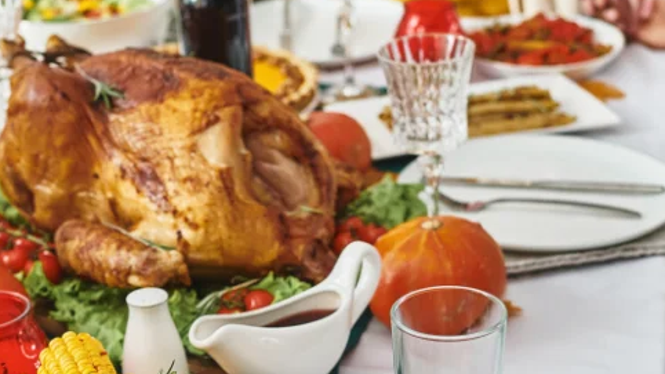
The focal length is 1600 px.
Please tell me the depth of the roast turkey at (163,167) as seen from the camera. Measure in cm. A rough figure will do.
approximately 132 cm
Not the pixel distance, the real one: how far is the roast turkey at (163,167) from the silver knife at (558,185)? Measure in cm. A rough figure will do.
approximately 40 cm
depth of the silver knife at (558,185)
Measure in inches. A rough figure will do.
approximately 58 in
